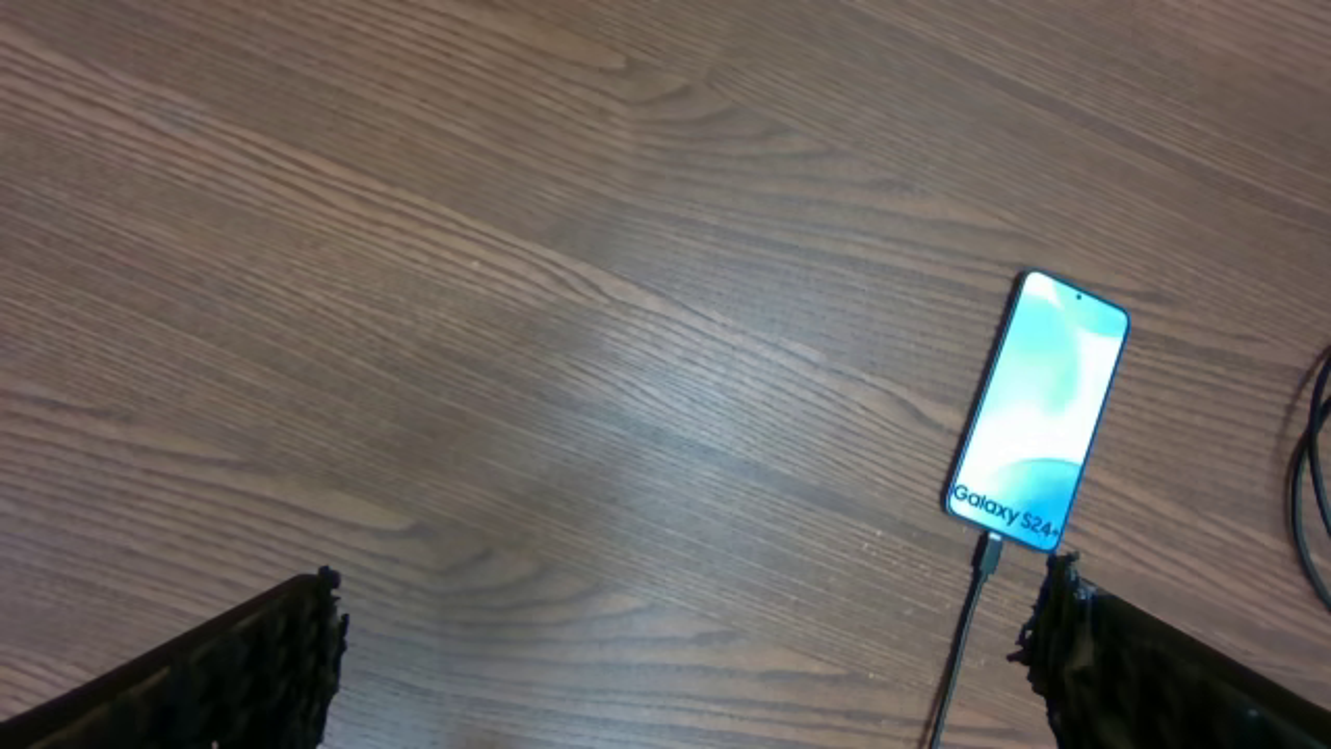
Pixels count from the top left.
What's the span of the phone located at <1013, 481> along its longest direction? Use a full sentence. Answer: End to end, the phone located at <1013, 481> spans about 15.5 centimetres.
